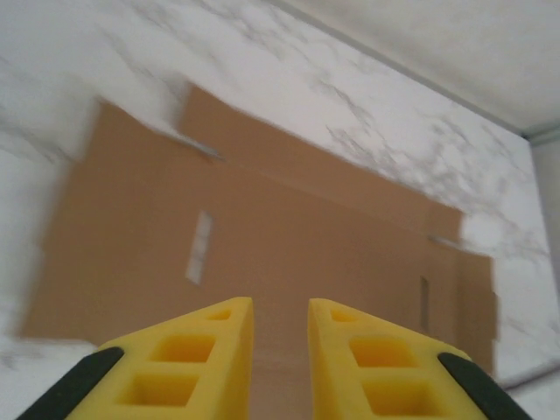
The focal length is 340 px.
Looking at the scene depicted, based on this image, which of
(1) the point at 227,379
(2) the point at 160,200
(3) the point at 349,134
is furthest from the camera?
(3) the point at 349,134

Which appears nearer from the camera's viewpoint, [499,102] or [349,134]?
[349,134]

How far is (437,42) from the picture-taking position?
0.471 m

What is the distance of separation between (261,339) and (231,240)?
0.284 feet

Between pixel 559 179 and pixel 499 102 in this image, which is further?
pixel 559 179

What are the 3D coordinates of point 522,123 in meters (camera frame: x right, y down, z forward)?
(0.488, -0.169, 0.678)

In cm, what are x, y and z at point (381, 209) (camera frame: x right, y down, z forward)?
(12.0, 0.1, 39.9)

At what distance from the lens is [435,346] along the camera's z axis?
0.217ft

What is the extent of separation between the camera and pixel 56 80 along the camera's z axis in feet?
0.805

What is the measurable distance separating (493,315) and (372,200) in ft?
0.867

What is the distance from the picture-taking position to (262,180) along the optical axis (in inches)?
12.63

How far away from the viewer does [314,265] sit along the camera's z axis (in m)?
0.331

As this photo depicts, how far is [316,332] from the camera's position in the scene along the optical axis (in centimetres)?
7.8

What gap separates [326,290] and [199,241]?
0.134 metres

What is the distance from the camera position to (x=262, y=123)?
1.100 feet

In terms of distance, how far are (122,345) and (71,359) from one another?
0.193m

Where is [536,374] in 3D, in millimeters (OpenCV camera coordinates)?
(382, 246, 502)

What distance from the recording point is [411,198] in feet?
1.425

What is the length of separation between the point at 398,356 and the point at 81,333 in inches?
8.71

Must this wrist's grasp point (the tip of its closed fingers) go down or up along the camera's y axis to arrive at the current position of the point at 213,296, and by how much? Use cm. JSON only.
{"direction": "down", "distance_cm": 4.0}

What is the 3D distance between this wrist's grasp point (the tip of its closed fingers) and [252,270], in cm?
20.3

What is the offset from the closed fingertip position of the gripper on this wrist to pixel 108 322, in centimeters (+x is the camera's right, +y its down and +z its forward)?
(-11.6, 4.7, 13.4)

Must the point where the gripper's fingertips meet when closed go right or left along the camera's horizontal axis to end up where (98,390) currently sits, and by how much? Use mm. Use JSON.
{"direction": "left", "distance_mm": 29}

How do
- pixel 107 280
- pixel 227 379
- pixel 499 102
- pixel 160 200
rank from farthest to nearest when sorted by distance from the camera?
1. pixel 499 102
2. pixel 160 200
3. pixel 107 280
4. pixel 227 379

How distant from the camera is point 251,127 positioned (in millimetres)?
327

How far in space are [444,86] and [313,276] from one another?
0.411m
